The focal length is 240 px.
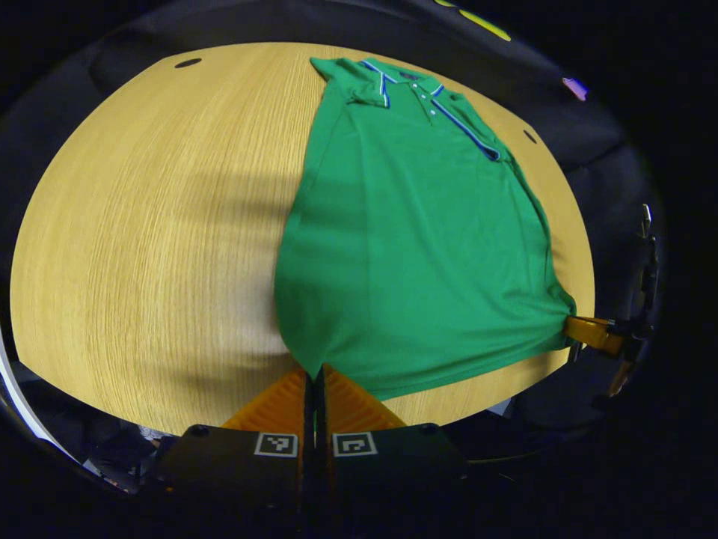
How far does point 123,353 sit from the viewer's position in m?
0.118

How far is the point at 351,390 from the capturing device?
113mm

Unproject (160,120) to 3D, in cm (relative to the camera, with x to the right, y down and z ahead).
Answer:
(-23.8, -22.5, 16.4)

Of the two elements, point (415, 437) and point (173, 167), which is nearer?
point (415, 437)

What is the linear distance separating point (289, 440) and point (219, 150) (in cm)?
26.2

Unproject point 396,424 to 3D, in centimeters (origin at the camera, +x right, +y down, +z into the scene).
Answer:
(2.0, 7.4, 8.2)

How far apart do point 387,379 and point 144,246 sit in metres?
0.253

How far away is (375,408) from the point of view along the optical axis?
0.311 feet

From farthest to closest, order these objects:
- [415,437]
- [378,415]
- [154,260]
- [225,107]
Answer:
[225,107] > [154,260] > [378,415] > [415,437]

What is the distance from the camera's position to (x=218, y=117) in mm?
187

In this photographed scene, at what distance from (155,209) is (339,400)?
225mm

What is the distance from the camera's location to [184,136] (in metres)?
0.170

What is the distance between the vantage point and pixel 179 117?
6.79 inches

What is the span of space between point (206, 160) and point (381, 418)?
26.5 centimetres

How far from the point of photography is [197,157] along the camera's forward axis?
0.564 ft

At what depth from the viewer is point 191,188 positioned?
16.6 cm

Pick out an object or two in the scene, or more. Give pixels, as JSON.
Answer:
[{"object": "wooden table", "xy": [139, 224]}]

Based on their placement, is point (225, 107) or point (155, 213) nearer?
point (155, 213)
